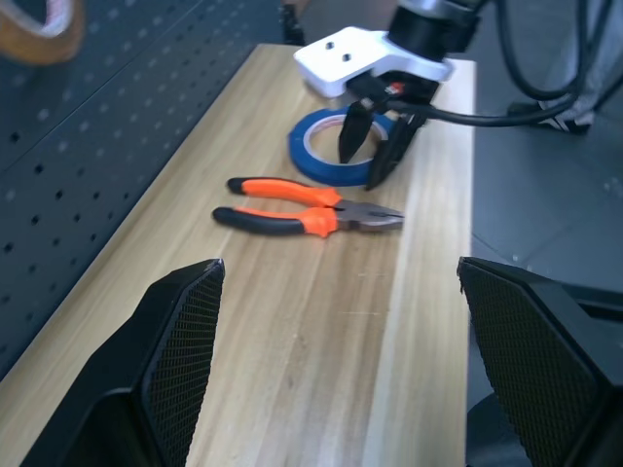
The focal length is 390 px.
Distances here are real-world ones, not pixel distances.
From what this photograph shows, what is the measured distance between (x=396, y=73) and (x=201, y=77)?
251 mm

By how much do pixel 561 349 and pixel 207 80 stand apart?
0.453 meters

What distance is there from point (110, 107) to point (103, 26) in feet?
0.190

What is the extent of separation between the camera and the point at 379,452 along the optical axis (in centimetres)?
22.1

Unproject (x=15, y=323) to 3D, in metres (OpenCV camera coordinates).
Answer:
(-0.208, 0.062, 0.265)

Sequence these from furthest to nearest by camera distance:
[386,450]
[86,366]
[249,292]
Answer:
[249,292] → [386,450] → [86,366]

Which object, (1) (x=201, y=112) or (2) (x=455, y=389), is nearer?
(2) (x=455, y=389)

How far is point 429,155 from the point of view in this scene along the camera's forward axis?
0.374 metres

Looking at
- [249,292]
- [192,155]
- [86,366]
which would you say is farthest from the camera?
[192,155]

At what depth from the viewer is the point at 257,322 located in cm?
27.3

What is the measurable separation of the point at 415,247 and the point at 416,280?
0.100 feet

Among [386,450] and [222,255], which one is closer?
[386,450]

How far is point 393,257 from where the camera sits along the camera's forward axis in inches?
11.94

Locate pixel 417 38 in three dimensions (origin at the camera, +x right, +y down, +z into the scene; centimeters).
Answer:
(7.0, -13.2, 25.5)

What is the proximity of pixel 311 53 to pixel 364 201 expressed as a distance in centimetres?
13.2

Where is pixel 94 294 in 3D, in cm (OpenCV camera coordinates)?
(-16.7, 4.6, 29.3)

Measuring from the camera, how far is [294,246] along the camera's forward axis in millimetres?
312

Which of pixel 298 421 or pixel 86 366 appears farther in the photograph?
pixel 298 421

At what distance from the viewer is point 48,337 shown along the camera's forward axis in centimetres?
27.3

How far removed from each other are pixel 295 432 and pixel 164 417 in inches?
7.43

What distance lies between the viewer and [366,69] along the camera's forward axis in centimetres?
25.0

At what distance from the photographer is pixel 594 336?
64 millimetres

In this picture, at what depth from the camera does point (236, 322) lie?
274 mm
